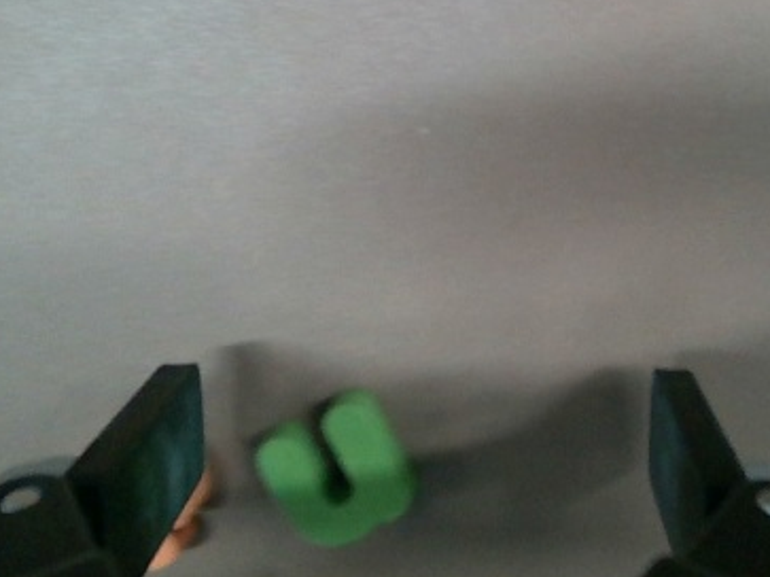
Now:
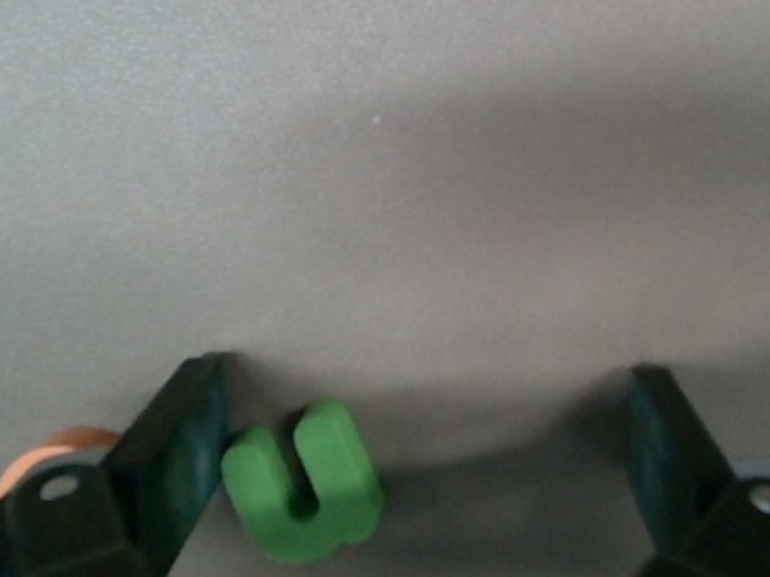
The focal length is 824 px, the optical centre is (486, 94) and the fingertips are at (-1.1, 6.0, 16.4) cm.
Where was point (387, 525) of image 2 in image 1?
[419, 504]
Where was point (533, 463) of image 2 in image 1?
[556, 443]
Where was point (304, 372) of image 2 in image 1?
[327, 363]
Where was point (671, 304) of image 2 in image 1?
[688, 295]
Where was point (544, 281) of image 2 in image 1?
[564, 274]
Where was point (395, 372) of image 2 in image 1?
[416, 361]
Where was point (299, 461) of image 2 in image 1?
[329, 446]
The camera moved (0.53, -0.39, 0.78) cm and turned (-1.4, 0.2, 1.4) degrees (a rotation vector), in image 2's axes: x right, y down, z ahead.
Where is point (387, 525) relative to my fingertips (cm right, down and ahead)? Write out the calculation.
Same point in image 1: (419, 504)
Lens distortion: small
With the camera's turn undone = (419, 504) rotated by (1.4, -0.2, -1.4) degrees = (427, 481)
Shift in y = 481 − 525 = -44 px
Pixels from centre = 481 − 94 = 387 px
Depth = (focal length × move down − pixels from centre × move ahead) / shift = (824 × (-0.39) − 387 × 0.78) / (-44) = (-321.36 − 301.86) / (-44) = -623.22 / (-44) = 14.2 cm
Right of the camera = (x − centre x) × depth / focal length = (387 − 486) × 14.2 / 824 = -1.7 cm
Down from the camera = (y − centre y) × depth / focal length = (525 − 94) × 14.2 / 824 = 7.4 cm
From the fingertips = (right, down, depth) − fingertips = (-1.7, 7.4, 14.2) − (-1.1, 6.0, 16.4) = (-0.6, 1.4, -2.2) cm
Would the fingertips close on that exact spot? maybe
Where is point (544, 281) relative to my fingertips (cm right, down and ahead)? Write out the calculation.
Same point in image 1: (564, 274)
Lens distortion: small
With the camera's turn undone = (564, 274) rotated by (1.4, -0.2, -1.4) degrees = (565, 251)
Shift in y = 251 − 281 = -30 px
Pixels from centre = 251 − 94 = 157 px
Depth = (focal length × move down − pixels from centre × move ahead) / shift = (824 × (-0.39) − 157 × 0.78) / (-30) = (-321.36 − 122.46) / (-30) = -443.82 / (-30) = 14.8 cm
Right of the camera = (x − centre x) × depth / focal length = (544 − 486) × 14.8 / 824 = 1.0 cm
Down from the camera = (y − centre y) × depth / focal length = (281 − 94) × 14.8 / 824 = 3.4 cm
From the fingertips = (right, down, depth) − fingertips = (1.0, 3.4, 14.8) − (-1.1, 6.0, 16.4) = (2.1, -2.6, -1.6) cm
Would the fingertips close on that exact spot? no
